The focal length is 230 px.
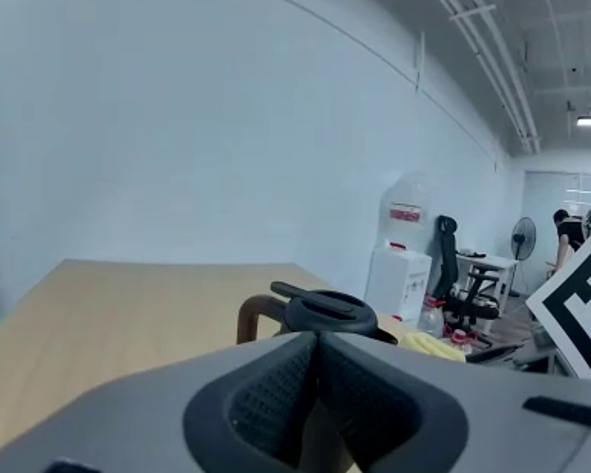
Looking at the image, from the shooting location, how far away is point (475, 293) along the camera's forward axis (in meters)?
1.73

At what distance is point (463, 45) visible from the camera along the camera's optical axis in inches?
78.89

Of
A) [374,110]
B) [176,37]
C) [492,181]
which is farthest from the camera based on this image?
[492,181]

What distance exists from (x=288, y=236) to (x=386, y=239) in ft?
2.36

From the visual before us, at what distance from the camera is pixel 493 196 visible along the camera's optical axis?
294.5 cm

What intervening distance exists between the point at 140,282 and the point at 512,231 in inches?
228.99

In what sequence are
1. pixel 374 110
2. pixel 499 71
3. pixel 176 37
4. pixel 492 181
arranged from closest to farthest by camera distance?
1. pixel 176 37
2. pixel 374 110
3. pixel 499 71
4. pixel 492 181

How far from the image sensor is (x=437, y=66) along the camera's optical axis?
5.709 ft

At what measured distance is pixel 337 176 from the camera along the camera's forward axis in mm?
1322

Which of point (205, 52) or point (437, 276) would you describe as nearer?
point (205, 52)

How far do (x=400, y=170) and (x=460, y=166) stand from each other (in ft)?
3.93

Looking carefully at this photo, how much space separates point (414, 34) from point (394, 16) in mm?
295

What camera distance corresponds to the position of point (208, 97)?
35.84 inches

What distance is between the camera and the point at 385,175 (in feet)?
5.00

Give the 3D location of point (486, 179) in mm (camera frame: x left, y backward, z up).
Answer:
(-2737, -2656, 796)

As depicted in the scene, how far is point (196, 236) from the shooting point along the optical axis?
3.263ft

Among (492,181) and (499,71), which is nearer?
(499,71)

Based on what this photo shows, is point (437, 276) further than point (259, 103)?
Yes

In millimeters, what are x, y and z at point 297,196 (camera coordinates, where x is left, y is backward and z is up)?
(-11, -1212, 210)

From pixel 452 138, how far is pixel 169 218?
260.0 centimetres

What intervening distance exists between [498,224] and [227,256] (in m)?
4.47

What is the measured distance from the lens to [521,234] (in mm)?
3279

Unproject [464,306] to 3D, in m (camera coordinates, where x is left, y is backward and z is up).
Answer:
(-1.546, -1.795, -0.680)
